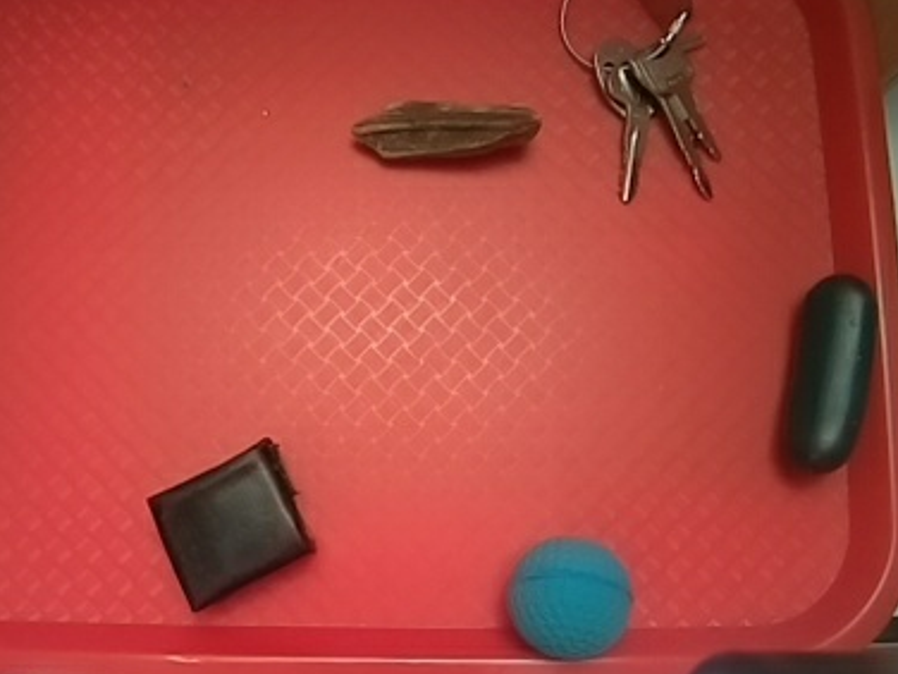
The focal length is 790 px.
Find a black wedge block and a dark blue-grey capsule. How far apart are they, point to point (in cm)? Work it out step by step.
Black wedge block: at (230, 522), depth ≈ 27.8 cm
Dark blue-grey capsule: at (827, 371), depth ≈ 27.4 cm
Offset in the image plane ≈ 21.9 cm
Depth offset = 27.8 - 27.4 = 0.4 cm
Distance = √(offset in the image plane² + depth offset²) = √(21.9² + 0.4²) = 21.9 cm
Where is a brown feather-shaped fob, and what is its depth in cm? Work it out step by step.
Position in the image: (445, 132)
Opposite edges: (352, 134), (538, 127)
Apparent size = √((538 - 352)² + (134 - 127)²) = 186 px
Real size ≈ 7.0 cm
Distance = focal length × real size / apparent size = 790 × 7.0 / 186 = 29.7 cm
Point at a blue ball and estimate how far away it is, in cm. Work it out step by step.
Position in the image: (574, 596)
Opposite edges: (508, 591), (632, 607)
Apparent size = √((632 - 508)² + (607 - 591)²) = 125 px
Real size ≈ 4.1 cm
Distance = focal length × real size / apparent size = 790 × 4.1 / 125 = 25.9 cm
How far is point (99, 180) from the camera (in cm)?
30.5
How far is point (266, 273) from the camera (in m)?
0.300
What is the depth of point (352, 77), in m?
0.306
